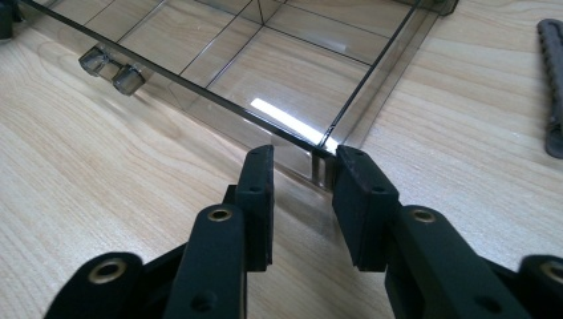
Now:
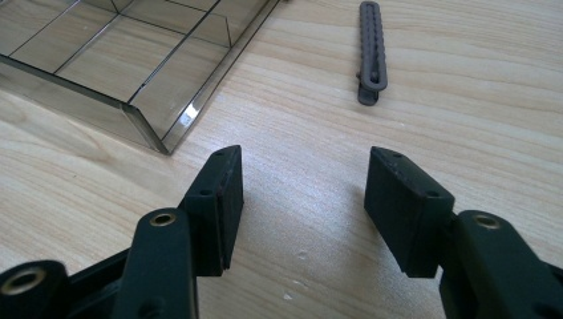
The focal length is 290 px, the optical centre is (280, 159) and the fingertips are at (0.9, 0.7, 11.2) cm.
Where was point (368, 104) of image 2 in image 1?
[560, 157]
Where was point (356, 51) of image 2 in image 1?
[537, 84]
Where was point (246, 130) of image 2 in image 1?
[409, 174]
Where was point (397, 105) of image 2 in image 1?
out of view
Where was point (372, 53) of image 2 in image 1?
out of view
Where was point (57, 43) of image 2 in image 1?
[208, 57]
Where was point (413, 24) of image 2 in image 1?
out of view
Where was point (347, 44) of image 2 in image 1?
[524, 75]
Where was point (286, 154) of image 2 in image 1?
[458, 210]
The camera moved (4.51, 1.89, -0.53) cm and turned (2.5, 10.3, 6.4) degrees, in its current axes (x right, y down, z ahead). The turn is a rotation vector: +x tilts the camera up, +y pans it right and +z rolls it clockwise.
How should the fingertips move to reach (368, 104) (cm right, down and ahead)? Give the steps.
Same point in image 1: (560, 157)
Lens distortion: small
Without the rotation = (560, 157) rotated by (-2.5, -10.3, -6.4) degrees = (472, 145)
Parallax in x = 472 − 368 = 104 px
Pixels from centre = 472 − 280 = 192 px
Depth = (focal length × move right − pixels from centre × move ahead) / parallax = (290 × 4.51 − 192 × (-0.53)) / 104 = (1307.9 − (-101.76)) / 104 = 1409.66 / 104 = 13.6 cm
Right of the camera = (x − centre x) × depth / focal length = (368 − 280) × 13.6 / 290 = 4.1 cm
Down from the camera = (y − centre y) × depth / focal length = (104 − 159) × 13.6 / 290 = -2.6 cm
Offset = (right, down, depth) − fingertips = (4.1, -2.6, 13.6) − (0.9, 0.7, 11.2) = (3.2, -3.3, 2.4) cm
If I closed now, would that point be between the fingertips? no
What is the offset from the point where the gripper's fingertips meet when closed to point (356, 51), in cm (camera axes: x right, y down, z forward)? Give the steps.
Same point in image 1: (537, 84)
Lens distortion: small
Without the rotation = (537, 84) rotated by (-2.5, -10.3, -6.4) degrees = (446, 84)
Parallax in x = 446 − 356 = 90 px
Pixels from centre = 446 − 280 = 166 px
Depth = (focal length × move right − pixels from centre × move ahead) / parallax = (290 × 4.51 − 166 × (-0.53)) / 90 = (1307.9 − (-87.98)) / 90 = 1395.88 / 90 = 15.5 cm
Right of the camera = (x − centre x) × depth / focal length = (356 − 280) × 15.5 / 290 = 4.1 cm
Down from the camera = (y − centre y) × depth / focal length = (51 − 159) × 15.5 / 290 = -5.8 cm
Offset = (right, down, depth) − fingertips = (4.1, -5.8, 15.5) − (0.9, 0.7, 11.2) = (3.2, -6.5, 4.3) cm
If I closed now, would that point be between the fingertips? no
